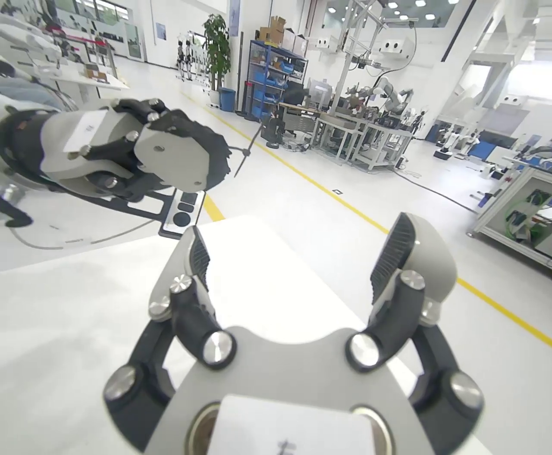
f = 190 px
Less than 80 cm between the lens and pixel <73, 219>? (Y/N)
N

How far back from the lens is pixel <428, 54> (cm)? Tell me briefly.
From the lens, pixel <428, 54> is about 484 cm away.

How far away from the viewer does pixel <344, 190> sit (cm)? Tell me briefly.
The picture puts pixel <344, 190> at a depth of 276 cm.

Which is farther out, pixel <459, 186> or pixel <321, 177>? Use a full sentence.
Between pixel <459, 186> and pixel <321, 177>, the object deeper in the scene is pixel <459, 186>.

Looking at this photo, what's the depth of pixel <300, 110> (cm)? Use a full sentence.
Seen from the camera, pixel <300, 110> lies at a depth of 390 cm.

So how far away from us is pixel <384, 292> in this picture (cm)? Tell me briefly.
Pixel <384, 292> sits 8 cm from the camera.

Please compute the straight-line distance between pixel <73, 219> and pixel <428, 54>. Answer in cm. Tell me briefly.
Pixel <73, 219> and pixel <428, 54> sit about 725 cm from each other.

